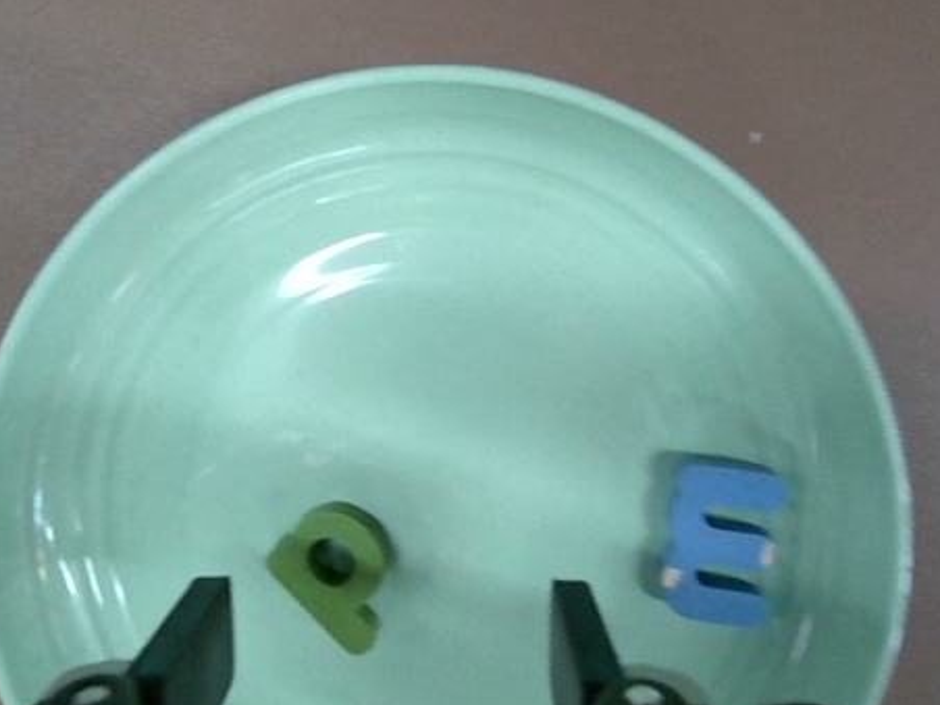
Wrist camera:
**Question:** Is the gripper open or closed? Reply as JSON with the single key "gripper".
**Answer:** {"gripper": "open"}

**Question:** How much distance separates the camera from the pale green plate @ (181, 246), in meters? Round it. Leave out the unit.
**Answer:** 0.18

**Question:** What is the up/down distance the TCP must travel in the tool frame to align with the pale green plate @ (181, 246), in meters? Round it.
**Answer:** 0.08 up

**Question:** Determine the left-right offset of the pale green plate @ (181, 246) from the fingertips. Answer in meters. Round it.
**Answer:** 0.05 left

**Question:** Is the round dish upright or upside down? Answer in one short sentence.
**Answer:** The dish is upright.

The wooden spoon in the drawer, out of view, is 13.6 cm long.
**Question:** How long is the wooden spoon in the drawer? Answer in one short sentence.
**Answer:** The wooden spoon is 13.6 cm long.

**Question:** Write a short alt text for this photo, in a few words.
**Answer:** Two toy letters on a pale green plate

